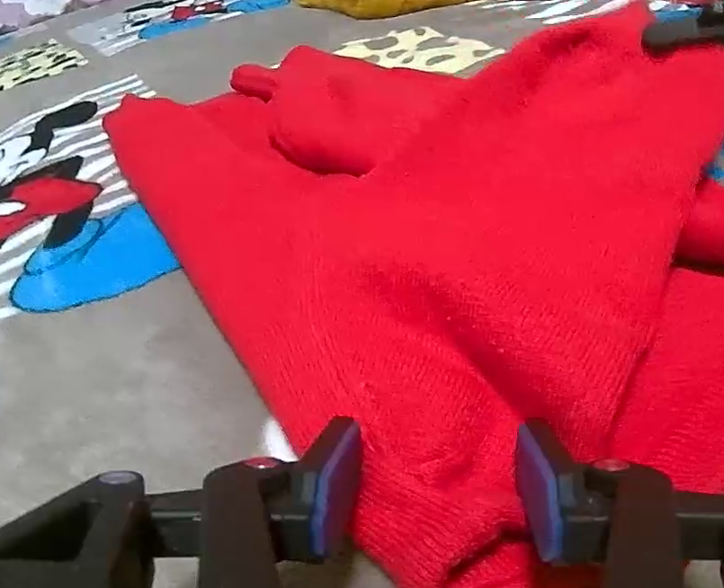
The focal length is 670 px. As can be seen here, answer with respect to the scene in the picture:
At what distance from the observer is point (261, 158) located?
0.994ft

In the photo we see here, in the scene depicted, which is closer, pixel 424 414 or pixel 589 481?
pixel 589 481

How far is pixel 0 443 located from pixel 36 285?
0.301 ft

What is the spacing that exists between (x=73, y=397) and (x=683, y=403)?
0.599ft

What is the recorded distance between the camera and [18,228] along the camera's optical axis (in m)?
0.31

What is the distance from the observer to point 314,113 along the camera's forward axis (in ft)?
1.02

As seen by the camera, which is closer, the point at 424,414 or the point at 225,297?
the point at 424,414

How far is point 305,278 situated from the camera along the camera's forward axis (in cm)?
19.8

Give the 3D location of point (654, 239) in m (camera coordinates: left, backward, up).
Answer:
(-0.087, -0.187, 0.016)

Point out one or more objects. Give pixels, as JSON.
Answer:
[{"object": "red sweater", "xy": [484, 242]}]

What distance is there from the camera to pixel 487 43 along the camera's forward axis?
461 mm

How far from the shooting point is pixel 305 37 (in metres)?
0.54

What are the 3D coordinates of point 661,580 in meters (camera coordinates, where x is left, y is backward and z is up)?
(-0.033, -0.065, -0.033)

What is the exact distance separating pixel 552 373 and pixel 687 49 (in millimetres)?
179

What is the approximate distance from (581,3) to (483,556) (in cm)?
53.5

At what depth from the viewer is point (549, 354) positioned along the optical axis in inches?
6.08

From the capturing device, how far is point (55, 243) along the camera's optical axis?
28.9cm

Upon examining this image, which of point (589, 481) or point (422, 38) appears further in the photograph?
point (422, 38)
